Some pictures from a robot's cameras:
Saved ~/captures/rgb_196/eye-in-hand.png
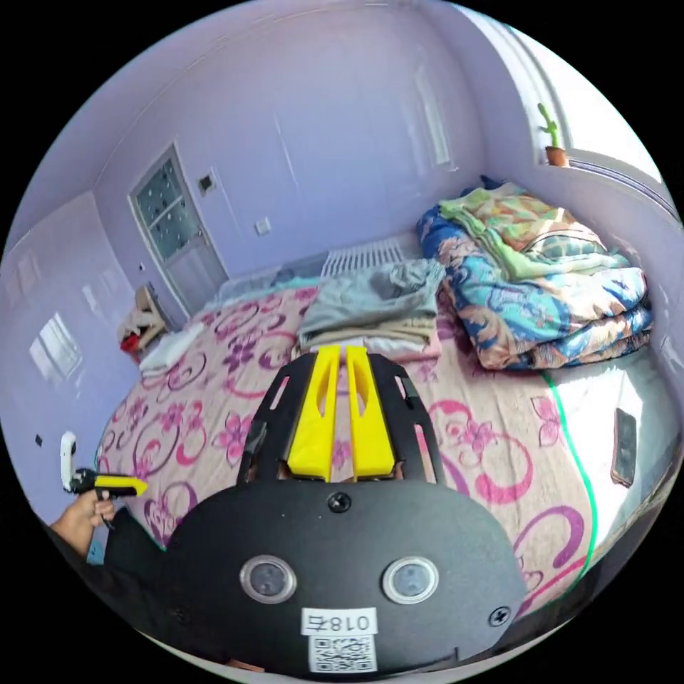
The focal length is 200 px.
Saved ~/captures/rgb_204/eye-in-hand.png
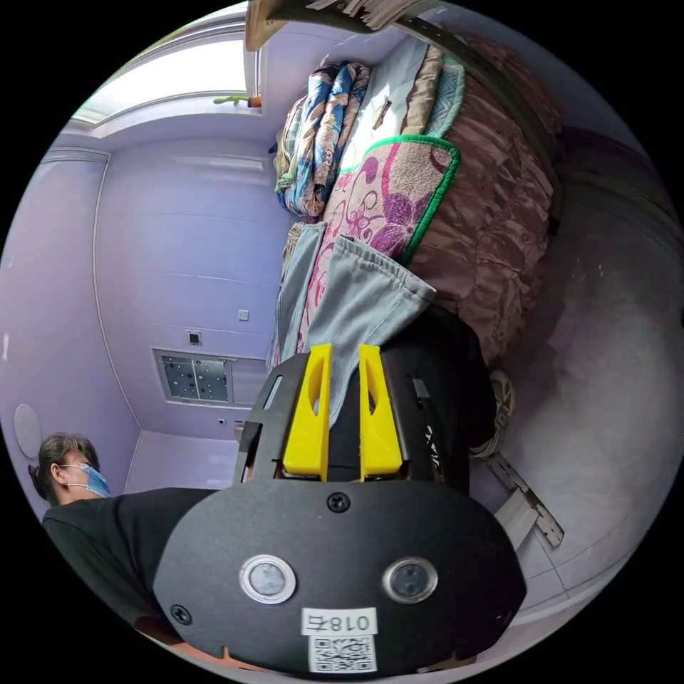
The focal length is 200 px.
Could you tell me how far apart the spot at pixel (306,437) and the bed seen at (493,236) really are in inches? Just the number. 16.8
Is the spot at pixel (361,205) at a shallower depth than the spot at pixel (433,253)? No.
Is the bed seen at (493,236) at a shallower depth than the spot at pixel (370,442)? No.
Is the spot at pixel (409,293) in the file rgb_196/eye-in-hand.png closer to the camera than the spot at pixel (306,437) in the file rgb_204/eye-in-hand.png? No.
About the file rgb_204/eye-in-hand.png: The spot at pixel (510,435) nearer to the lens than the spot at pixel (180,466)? Yes.
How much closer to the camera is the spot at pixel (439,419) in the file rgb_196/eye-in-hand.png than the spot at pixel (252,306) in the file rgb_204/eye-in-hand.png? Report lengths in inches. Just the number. 57.1
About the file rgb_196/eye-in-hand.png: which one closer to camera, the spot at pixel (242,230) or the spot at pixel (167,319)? spot at pixel (242,230)
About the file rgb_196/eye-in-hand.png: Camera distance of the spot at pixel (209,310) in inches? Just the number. 41.2
